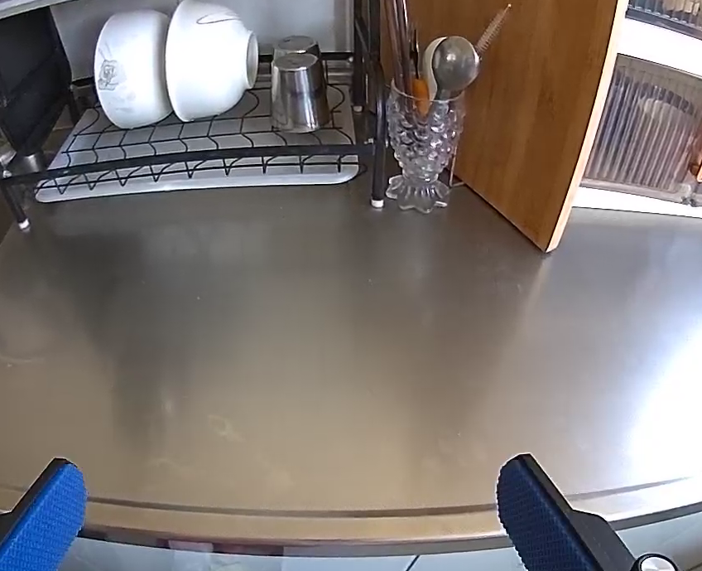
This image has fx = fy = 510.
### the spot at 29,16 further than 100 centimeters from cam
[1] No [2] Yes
[1]

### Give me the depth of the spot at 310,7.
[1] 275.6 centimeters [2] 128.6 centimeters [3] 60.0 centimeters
[3]

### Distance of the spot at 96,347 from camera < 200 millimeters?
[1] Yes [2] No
[2]

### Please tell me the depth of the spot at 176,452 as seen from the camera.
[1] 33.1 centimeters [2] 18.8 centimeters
[1]

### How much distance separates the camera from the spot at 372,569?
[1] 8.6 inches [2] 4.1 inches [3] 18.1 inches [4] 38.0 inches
[3]

